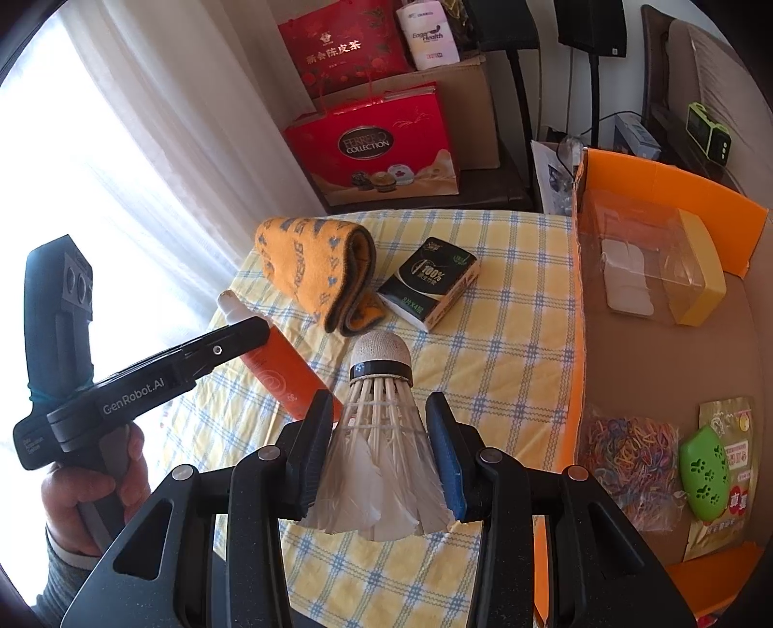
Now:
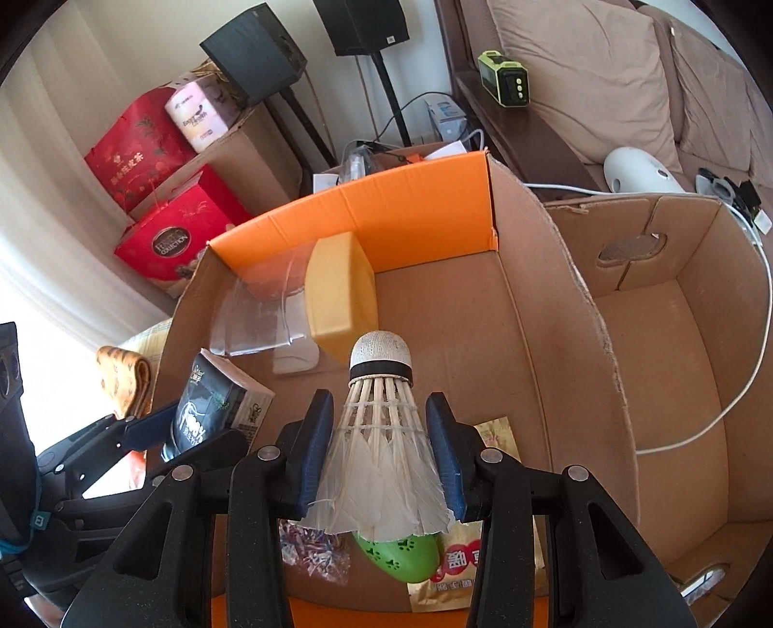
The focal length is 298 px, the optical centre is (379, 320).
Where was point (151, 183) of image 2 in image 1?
[358, 76]
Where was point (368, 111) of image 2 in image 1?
[566, 106]
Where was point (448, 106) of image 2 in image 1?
[642, 131]
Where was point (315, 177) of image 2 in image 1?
[533, 143]
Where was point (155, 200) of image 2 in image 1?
[355, 96]
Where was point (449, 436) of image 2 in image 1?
on the gripper
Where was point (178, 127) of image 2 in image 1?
[406, 36]
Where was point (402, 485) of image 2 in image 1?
moved
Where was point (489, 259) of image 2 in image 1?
[737, 283]
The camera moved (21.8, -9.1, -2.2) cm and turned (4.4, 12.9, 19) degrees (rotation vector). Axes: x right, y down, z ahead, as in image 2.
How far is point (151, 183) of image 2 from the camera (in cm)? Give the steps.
In image 1: (358, 76)
Lens distortion: too large to triangulate
Depth: about 46.9 cm
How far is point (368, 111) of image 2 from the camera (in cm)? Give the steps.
In image 1: (566, 106)
Lens distortion: too large to triangulate
Depth: about 74.2 cm
